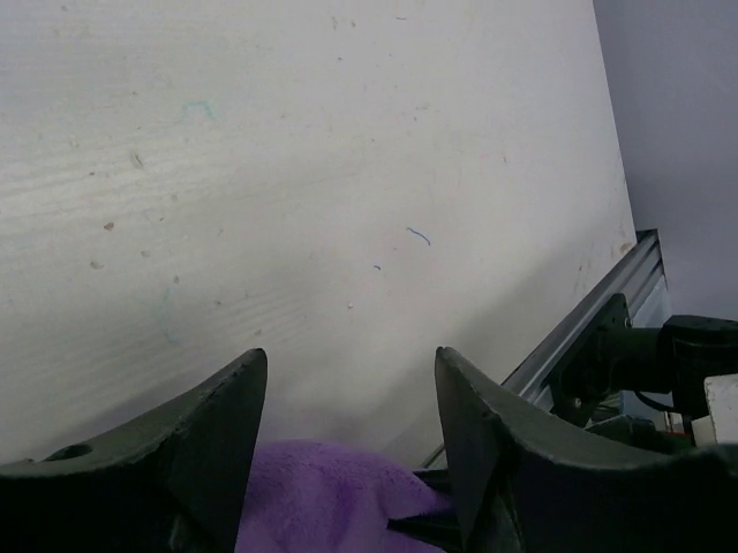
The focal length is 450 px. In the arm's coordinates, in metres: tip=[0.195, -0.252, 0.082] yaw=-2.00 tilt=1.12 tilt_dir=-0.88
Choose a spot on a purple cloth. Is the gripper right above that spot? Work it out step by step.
Purple cloth: at (324, 499)
Spot straight below the gripper: (246, 346)
Offset right in the image ≈ 0.014 m
Offset up in the image ≈ -0.059 m
Image right, in the arm's axes = (cos(yaw), sin(yaw)) = (cos(-2.00), sin(-2.00)) = (-0.416, -0.909)
Image up, in the arm's axes = (-sin(yaw), cos(yaw)) = (0.909, -0.416)
Move = offset right * image right + offset up * image up = 0.014 * (-0.416, -0.909) + (-0.059) * (0.909, -0.416) = (-0.059, 0.012) m
New position = tip + move = (0.195, -0.252) + (-0.059, 0.012) = (0.136, -0.240) m
Length of the move = sqrt((-0.059)^2 + 0.012^2) = 0.060 m
Lined up (within 0.02 m)? 0.060 >= 0.02, so no
